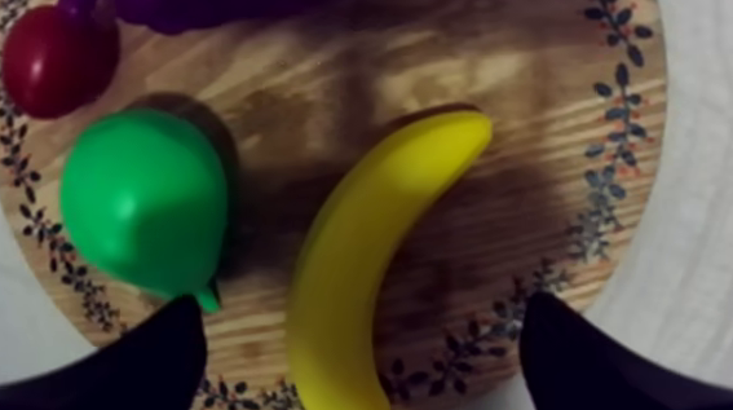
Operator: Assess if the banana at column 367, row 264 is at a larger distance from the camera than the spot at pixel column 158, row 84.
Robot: No.
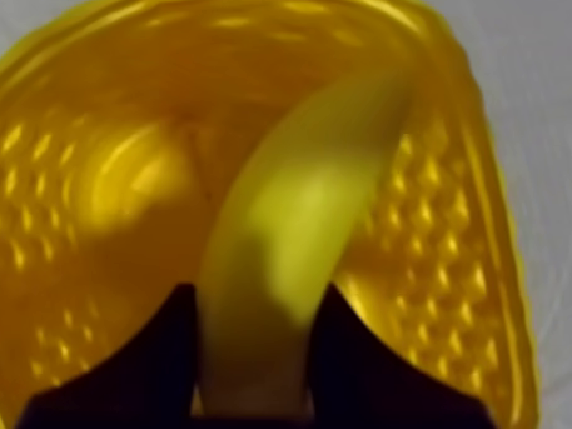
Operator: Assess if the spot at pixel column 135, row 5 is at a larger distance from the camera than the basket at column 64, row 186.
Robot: No.
